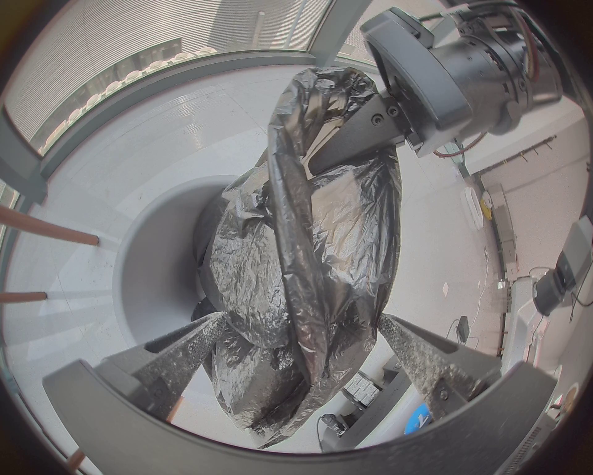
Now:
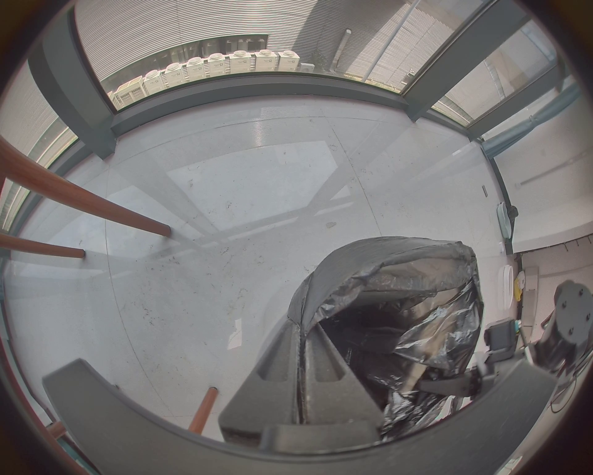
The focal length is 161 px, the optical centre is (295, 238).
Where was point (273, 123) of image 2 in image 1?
[172, 111]
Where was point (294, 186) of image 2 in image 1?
[198, 158]
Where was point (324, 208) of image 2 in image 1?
[232, 168]
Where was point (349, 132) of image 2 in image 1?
[250, 96]
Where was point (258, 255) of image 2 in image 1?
hidden
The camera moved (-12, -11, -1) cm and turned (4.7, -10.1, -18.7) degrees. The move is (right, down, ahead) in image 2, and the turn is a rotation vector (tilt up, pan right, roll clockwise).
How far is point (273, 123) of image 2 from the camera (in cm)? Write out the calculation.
In image 1: (172, 111)
Lens distortion: too large to triangulate
Depth by eye ≈ 48.3 cm
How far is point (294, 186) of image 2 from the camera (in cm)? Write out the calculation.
In image 1: (198, 158)
Lens distortion: too large to triangulate
Depth by eye ≈ 45.1 cm
